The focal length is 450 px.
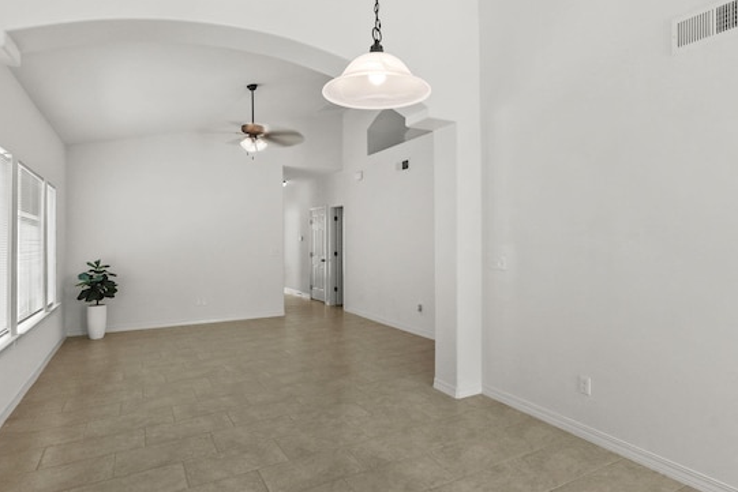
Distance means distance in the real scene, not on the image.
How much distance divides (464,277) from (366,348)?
2.32m

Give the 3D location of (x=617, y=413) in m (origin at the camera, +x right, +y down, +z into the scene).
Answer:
(1.59, 1.08, 2.94)

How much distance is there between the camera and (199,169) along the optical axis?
780 centimetres

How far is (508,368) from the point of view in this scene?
381cm

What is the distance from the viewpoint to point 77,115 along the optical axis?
5462mm

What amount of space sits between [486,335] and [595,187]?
1.61 metres

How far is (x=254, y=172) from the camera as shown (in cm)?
822

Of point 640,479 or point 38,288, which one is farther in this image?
point 38,288

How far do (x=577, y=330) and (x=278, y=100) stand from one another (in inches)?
210

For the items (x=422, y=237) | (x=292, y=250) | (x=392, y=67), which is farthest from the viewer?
(x=292, y=250)

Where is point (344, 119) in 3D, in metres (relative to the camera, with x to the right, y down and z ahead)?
(-0.49, -2.52, 8.95)

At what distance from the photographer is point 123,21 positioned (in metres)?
2.87

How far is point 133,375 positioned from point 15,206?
2037 mm

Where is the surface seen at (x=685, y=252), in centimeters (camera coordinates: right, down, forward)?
(178, 4, 256)

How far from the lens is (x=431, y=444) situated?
3.07m

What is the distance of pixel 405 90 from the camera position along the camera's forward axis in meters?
2.22

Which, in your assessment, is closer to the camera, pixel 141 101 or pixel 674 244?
pixel 674 244

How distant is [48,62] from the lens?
387 centimetres

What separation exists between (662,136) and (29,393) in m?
5.58

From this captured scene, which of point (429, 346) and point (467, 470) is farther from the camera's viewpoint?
point (429, 346)

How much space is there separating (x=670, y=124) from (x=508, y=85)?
140cm

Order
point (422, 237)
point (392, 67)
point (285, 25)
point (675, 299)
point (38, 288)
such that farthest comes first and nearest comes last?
point (422, 237), point (38, 288), point (285, 25), point (675, 299), point (392, 67)

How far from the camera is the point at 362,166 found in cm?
831
